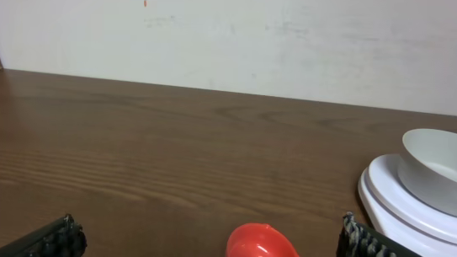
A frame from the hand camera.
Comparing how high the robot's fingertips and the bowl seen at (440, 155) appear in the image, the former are lower.
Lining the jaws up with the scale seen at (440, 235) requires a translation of 0.221 m right and 0.127 m down.
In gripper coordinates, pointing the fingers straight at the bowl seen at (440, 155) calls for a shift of 0.274 m right and 0.088 m down.
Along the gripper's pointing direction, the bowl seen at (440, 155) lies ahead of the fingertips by 0.214 m.
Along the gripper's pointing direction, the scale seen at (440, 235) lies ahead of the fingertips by 0.125 m.
